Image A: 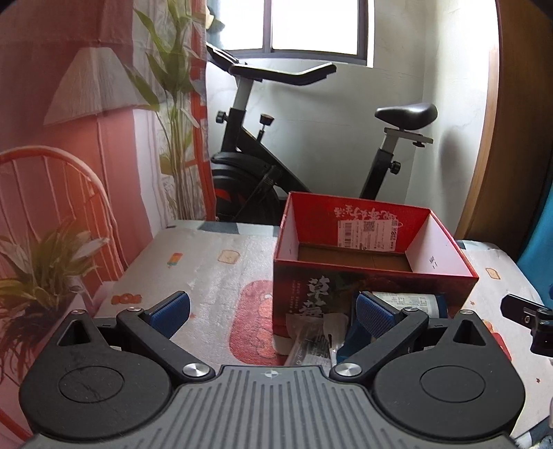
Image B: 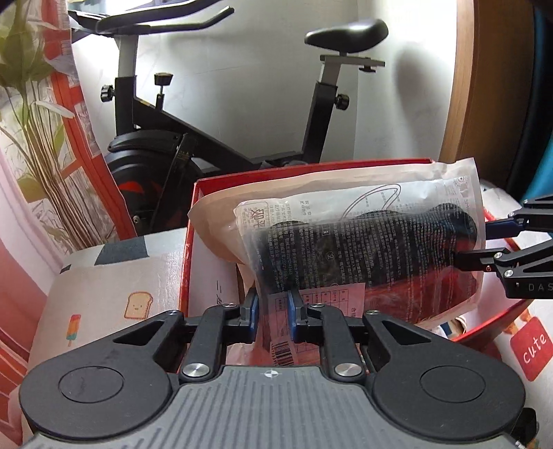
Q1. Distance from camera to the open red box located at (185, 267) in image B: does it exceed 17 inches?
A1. Nope

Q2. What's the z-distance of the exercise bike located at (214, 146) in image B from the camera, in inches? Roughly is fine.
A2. 29

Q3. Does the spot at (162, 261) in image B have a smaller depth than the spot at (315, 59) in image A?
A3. Yep

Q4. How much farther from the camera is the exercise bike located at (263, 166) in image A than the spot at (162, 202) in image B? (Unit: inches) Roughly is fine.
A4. 8

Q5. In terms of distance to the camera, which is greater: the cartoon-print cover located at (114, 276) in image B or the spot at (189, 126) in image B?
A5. spot at (189, 126) in image B

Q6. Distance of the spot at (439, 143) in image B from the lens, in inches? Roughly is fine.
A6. 22

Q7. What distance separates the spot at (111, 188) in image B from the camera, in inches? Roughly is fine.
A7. 23

